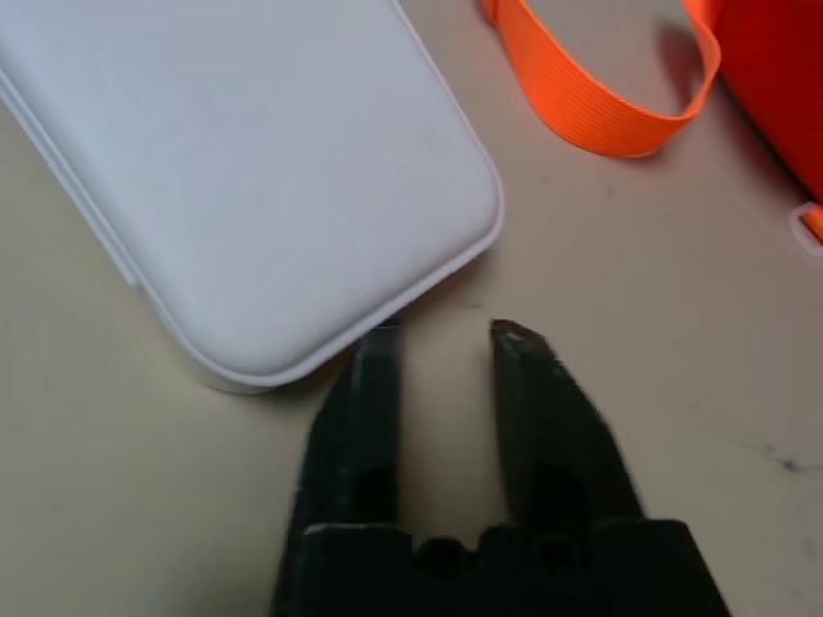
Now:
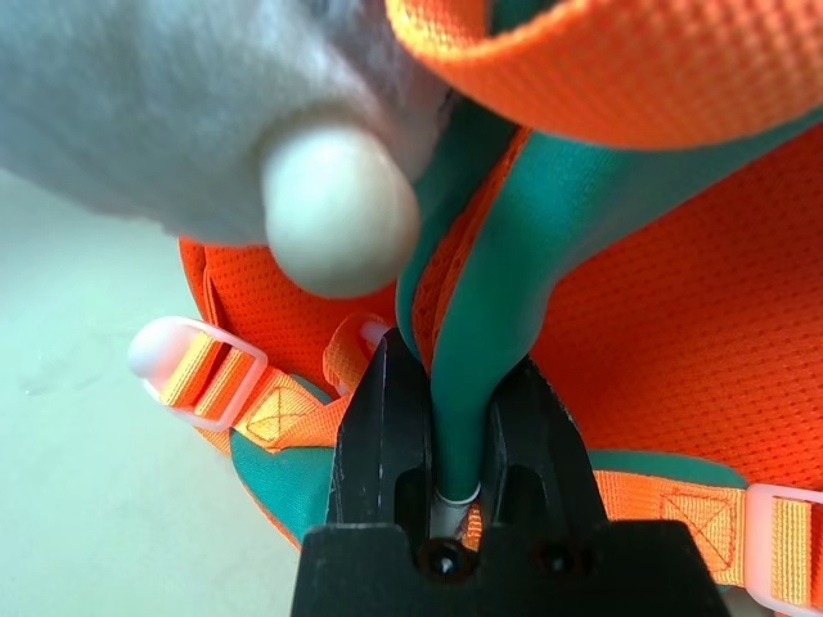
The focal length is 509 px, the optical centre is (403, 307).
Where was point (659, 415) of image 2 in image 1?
out of view
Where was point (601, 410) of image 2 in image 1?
out of view
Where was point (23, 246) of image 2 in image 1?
out of view
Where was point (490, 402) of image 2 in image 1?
moved
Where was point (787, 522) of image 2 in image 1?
out of view
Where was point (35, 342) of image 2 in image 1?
out of view
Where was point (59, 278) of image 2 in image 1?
out of view
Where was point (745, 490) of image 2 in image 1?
out of view
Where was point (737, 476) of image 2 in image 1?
out of view
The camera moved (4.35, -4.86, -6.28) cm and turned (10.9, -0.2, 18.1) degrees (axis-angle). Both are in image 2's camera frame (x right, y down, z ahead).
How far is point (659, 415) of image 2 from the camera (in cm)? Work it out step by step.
Match in image 1: out of view, so can't triangulate
Depth by eye ~ 12.0 cm
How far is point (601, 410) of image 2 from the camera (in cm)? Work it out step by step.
Match in image 1: out of view, so can't triangulate
Depth by eye ~ 12.3 cm
